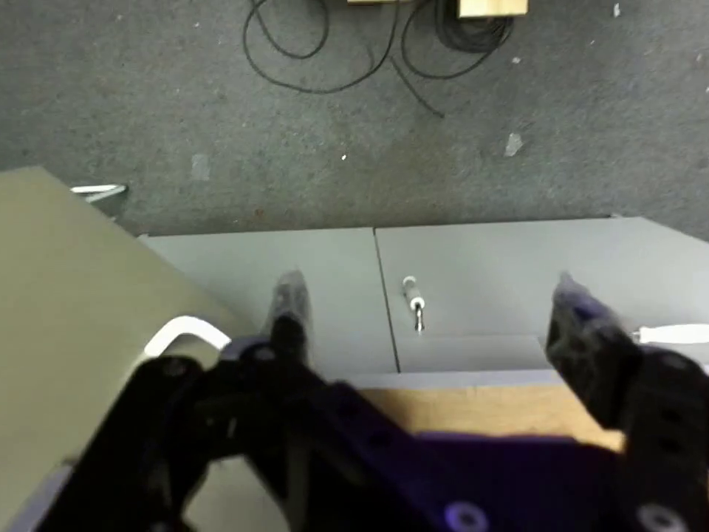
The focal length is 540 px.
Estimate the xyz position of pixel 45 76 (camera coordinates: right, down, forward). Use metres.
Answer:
(-0.818, -0.502, 1.385)

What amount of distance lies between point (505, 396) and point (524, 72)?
3.634 ft

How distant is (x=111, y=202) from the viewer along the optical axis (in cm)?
147.0

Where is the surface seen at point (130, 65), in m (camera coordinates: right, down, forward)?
(-0.587, -0.525, 1.383)

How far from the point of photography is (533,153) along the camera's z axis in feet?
4.821

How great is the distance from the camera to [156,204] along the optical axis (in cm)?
147.4

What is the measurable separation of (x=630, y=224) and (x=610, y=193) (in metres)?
0.147

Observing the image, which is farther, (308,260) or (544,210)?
(544,210)

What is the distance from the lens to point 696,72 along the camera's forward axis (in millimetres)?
1425

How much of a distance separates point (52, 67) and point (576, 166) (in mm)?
1409

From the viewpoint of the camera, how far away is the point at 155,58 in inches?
54.36

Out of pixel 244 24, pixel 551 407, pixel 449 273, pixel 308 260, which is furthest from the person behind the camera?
pixel 244 24

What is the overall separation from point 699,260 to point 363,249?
655 mm

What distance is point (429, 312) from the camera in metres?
0.815

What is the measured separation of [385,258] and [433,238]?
22.9 cm

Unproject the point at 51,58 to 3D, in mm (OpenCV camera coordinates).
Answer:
(-796, -545, 1374)

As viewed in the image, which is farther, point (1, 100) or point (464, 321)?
point (1, 100)

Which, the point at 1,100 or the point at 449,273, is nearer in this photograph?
the point at 449,273

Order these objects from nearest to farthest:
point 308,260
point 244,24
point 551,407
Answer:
1. point 551,407
2. point 308,260
3. point 244,24

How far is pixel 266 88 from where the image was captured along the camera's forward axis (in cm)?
140.7

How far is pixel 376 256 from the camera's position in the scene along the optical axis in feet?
3.848

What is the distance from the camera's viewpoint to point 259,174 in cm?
146.5

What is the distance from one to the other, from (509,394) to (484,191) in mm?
1025
